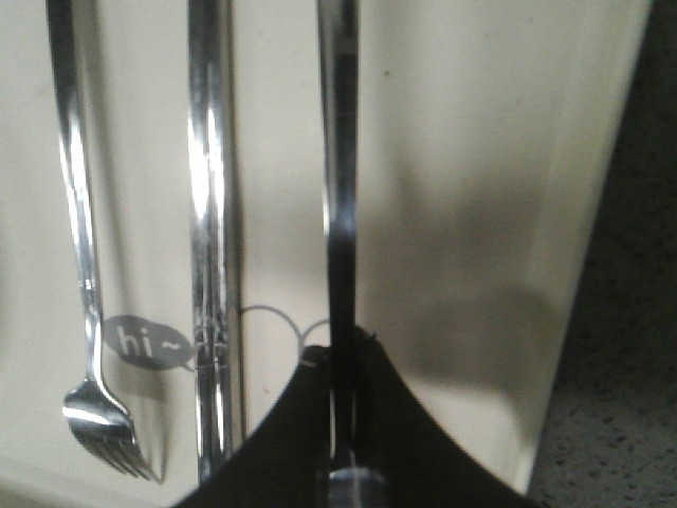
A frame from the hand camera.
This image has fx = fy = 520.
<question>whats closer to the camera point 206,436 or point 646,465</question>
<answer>point 646,465</answer>
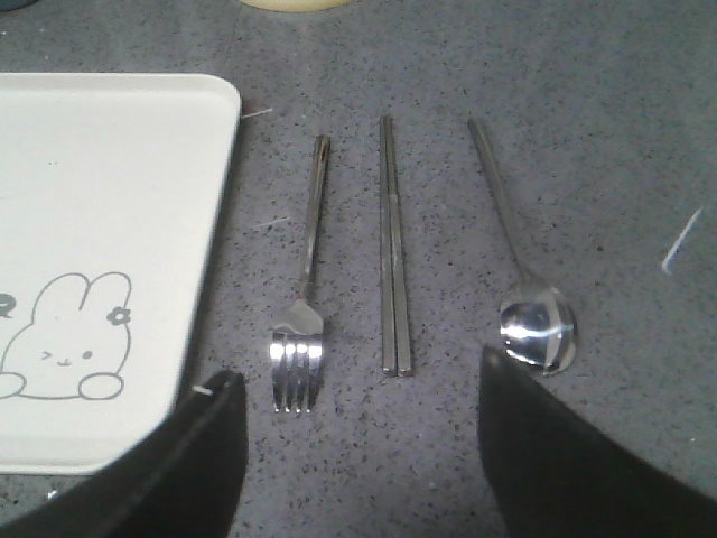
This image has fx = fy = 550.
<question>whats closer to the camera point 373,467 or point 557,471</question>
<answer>point 557,471</answer>
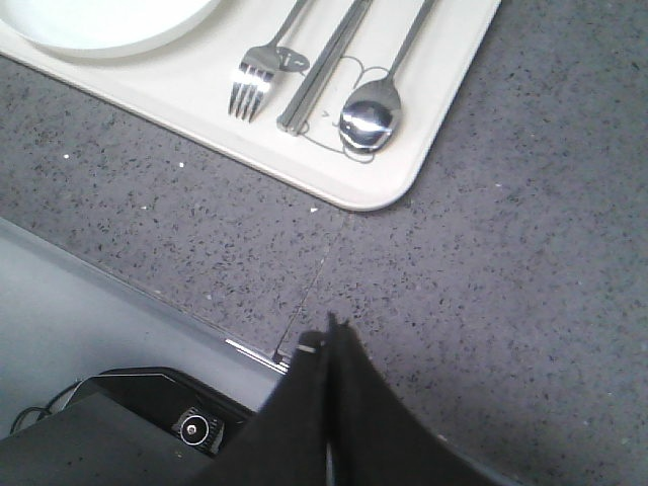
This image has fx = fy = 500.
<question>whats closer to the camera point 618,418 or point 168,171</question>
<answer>point 618,418</answer>
